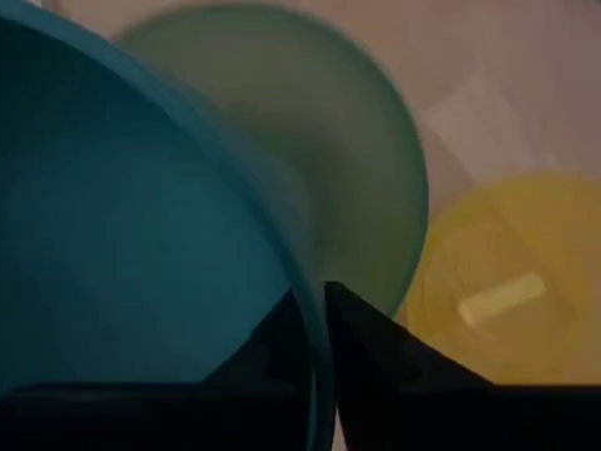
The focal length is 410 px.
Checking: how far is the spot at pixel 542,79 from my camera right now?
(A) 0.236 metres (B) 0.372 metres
A
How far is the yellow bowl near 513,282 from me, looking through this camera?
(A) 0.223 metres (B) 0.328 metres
A
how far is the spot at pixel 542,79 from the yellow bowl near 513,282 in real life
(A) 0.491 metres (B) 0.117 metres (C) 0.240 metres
B
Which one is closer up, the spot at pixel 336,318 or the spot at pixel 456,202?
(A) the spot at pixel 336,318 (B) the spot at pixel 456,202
A
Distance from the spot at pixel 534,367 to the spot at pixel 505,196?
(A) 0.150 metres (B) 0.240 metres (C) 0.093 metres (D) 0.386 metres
C
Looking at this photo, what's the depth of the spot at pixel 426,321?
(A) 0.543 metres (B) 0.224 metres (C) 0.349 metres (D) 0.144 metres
B
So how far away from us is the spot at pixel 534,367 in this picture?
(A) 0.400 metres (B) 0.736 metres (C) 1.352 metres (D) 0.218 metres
D
